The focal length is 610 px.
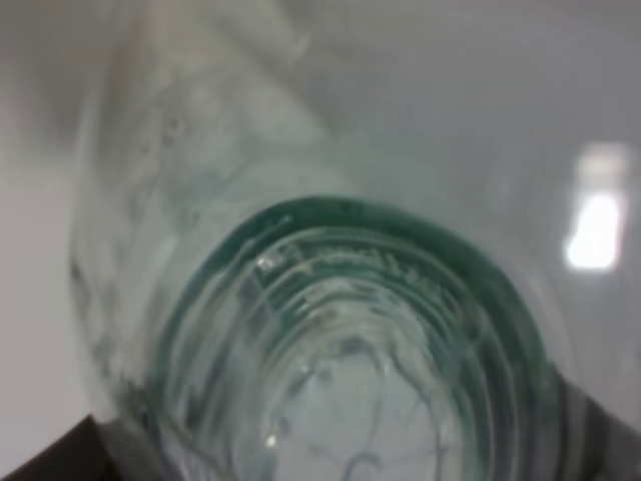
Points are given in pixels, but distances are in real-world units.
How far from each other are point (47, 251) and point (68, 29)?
0.231 ft

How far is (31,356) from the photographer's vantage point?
0.611 ft

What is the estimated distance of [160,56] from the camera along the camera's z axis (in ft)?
0.723

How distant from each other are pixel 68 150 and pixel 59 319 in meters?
0.053

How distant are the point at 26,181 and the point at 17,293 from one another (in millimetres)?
34

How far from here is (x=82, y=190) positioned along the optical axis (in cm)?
20.1

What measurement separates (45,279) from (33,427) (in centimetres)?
4.5

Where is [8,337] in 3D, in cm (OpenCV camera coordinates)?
(-9.2, 2.8, 18.1)

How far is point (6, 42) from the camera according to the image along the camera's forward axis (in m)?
0.181

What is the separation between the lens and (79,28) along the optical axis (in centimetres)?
19.8

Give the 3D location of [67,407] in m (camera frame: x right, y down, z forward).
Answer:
(-0.080, 0.052, 0.193)

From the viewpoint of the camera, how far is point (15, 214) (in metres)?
0.184

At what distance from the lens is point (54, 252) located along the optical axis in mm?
193

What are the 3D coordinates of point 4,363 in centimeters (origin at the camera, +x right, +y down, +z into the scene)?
(-9.3, 3.6, 18.0)

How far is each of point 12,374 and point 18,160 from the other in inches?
2.49

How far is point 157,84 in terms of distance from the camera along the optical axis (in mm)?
220

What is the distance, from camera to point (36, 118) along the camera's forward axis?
0.188 m
